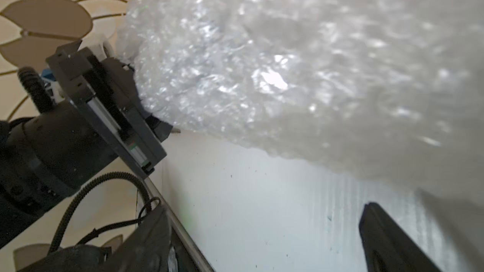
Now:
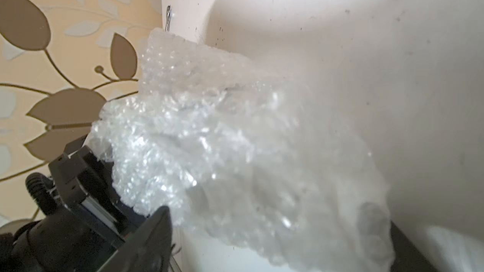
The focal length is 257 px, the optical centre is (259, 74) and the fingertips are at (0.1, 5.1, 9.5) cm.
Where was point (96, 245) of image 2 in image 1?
[98, 150]
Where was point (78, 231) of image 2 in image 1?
[80, 132]
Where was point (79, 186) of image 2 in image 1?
[86, 84]
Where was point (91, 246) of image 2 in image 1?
[93, 150]
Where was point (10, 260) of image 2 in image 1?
[5, 149]
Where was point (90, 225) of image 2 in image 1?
[94, 127]
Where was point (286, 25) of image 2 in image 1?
out of view
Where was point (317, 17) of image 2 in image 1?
out of view
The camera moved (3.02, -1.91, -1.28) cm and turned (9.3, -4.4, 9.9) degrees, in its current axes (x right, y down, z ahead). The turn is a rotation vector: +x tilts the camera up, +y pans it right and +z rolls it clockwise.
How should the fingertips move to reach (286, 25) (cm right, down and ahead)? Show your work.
Same point in image 1: out of view, so can't triangulate
Depth ≈ 14.9 cm
Right of the camera ≈ 1.5 cm
Down from the camera ≈ -2.7 cm
From the fingertips = (right, down, depth) − fingertips = (1.5, -2.7, 14.9) − (0.1, 5.1, 9.5) = (1.4, -7.8, 5.4) cm
Would the fingertips close on that exact spot? no
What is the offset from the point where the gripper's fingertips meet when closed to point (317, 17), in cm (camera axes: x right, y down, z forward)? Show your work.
Same point in image 1: out of view, so can't triangulate
Depth ≈ 12.6 cm
Right of the camera ≈ 2.8 cm
Down from the camera ≈ -2.6 cm
From the fingertips = (right, down, depth) − fingertips = (2.8, -2.6, 12.6) − (0.1, 5.1, 9.5) = (2.7, -7.7, 3.1) cm
Would the fingertips close on that exact spot? no
